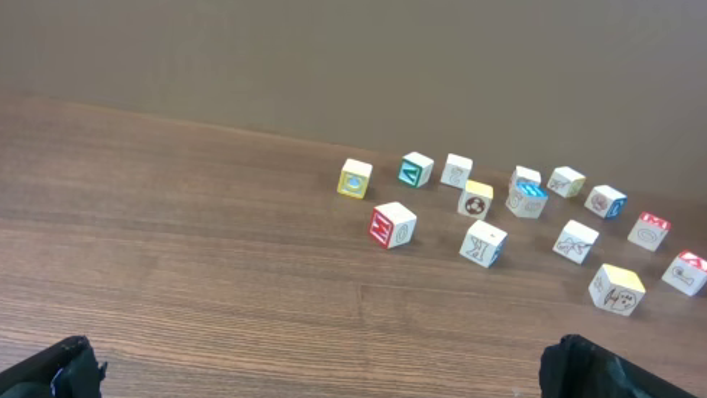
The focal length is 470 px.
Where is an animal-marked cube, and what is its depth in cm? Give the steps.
Position in the image: (486, 238)
Edges: (466, 235), (501, 252)
Size in the image = sqrt((501 - 466)**2 + (252 - 235)**2) = 39 px
Real size ~ 3.5 cm
Distance = focal length * real size / size in the image = 470 * 3.5 / 39 = 42.2 cm
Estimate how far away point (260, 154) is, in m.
0.56
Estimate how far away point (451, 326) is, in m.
0.36
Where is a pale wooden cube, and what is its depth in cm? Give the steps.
Position in the image: (579, 236)
Edges: (566, 258), (584, 226)
Size in the image = sqrt((584 - 566)**2 + (258 - 226)**2) = 37 px
Real size ~ 3.7 cm
Distance = focal length * real size / size in the image = 470 * 3.7 / 37 = 47.0 cm
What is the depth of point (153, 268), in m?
0.36
